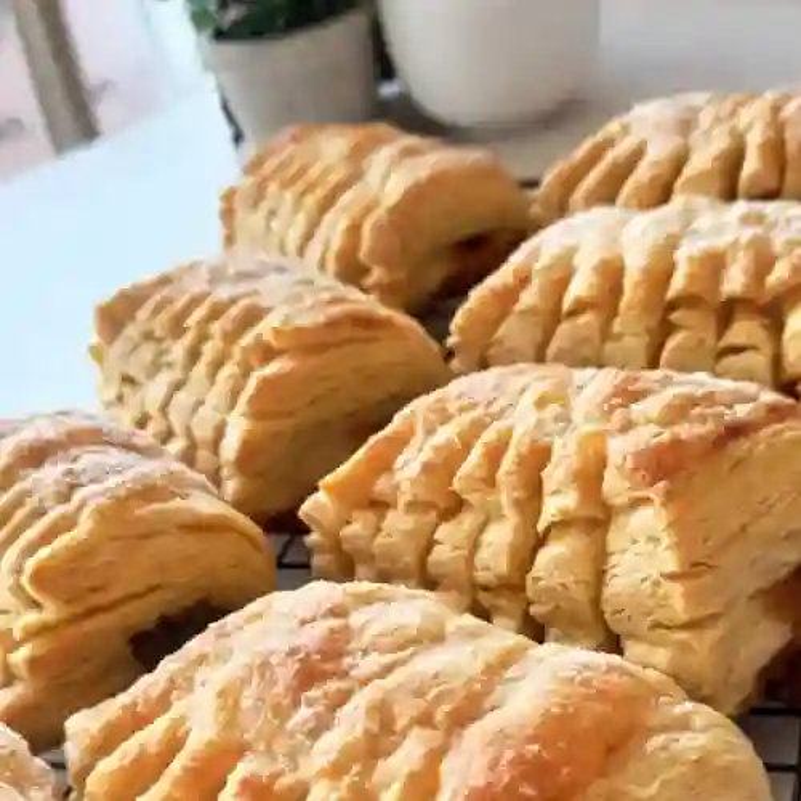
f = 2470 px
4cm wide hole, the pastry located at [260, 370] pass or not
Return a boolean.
False
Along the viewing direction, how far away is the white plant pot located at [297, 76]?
Approximately 96.1cm.
